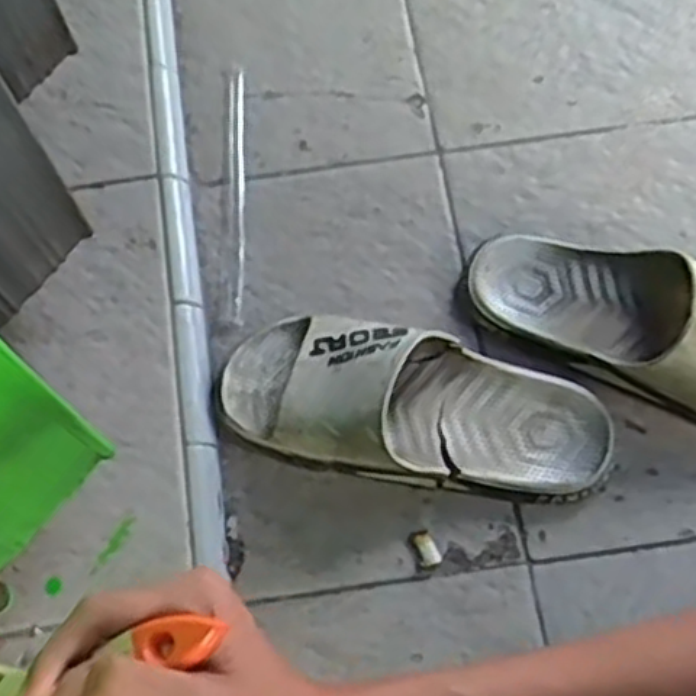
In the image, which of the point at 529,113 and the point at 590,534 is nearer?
the point at 590,534

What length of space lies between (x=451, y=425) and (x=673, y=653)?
8.88 inches

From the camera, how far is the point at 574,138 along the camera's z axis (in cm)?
67.5

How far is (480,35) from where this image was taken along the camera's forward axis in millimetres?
715

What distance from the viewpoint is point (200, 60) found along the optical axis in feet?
2.317

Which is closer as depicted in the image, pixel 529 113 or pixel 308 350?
pixel 308 350

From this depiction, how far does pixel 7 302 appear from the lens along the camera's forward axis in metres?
0.561

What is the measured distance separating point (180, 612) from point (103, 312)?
319 millimetres

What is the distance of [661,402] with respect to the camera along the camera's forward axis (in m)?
0.598

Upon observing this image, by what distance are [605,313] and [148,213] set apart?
315mm

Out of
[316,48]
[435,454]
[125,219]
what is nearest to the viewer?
[435,454]

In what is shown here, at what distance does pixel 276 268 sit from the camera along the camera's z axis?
644 millimetres

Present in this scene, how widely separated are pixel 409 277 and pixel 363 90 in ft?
0.514

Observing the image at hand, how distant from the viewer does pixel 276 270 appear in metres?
0.644

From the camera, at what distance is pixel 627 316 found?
2.014 feet

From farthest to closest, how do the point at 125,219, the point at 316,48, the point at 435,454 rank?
the point at 316,48, the point at 125,219, the point at 435,454

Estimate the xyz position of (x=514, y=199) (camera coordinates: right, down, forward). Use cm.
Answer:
(11.7, -10.6, 66.4)

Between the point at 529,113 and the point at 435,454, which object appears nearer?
the point at 435,454

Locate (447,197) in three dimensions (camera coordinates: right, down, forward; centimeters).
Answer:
(7.0, -10.7, 66.6)

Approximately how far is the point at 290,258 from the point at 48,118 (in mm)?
207

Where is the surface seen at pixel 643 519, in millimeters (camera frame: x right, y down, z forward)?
(181, 106, 583)

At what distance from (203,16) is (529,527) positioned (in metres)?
0.455

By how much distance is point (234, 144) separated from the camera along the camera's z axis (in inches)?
26.75
